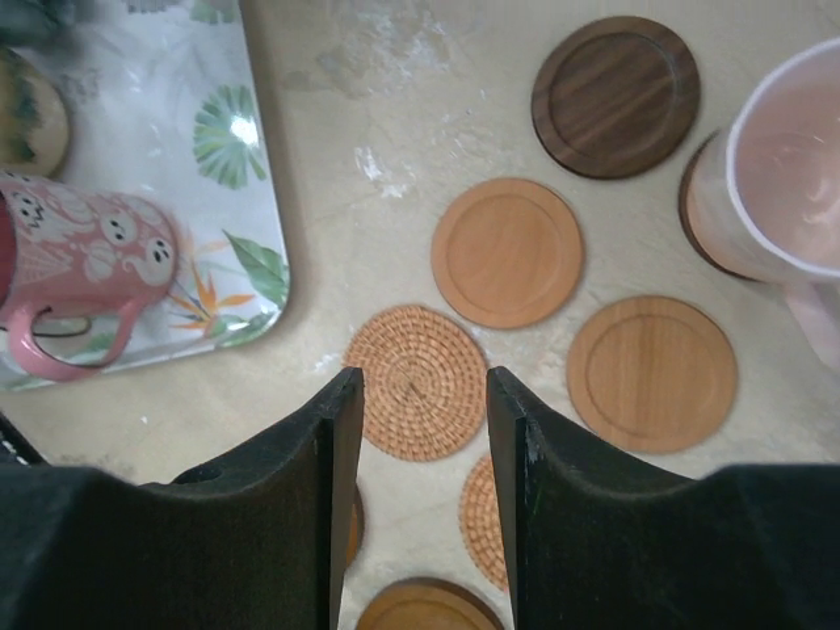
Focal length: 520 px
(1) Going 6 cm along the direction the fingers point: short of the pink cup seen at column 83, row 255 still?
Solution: Yes.
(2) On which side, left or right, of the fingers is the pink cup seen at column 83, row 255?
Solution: Pretty sure it's left.
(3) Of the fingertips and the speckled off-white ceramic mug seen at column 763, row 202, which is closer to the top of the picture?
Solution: The speckled off-white ceramic mug seen at column 763, row 202 is nearer the top of the picture than the fingertips.
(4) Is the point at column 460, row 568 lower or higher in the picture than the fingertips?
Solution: In the picture, the point at column 460, row 568 appears lower than the fingertips.
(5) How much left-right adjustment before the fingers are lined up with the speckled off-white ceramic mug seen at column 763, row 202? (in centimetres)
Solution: 18.1 cm right, more or less.
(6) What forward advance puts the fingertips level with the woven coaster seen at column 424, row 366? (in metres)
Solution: About 0.101 m.
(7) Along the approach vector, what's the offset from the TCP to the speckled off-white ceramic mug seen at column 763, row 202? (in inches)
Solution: Around 5.5 in forward.
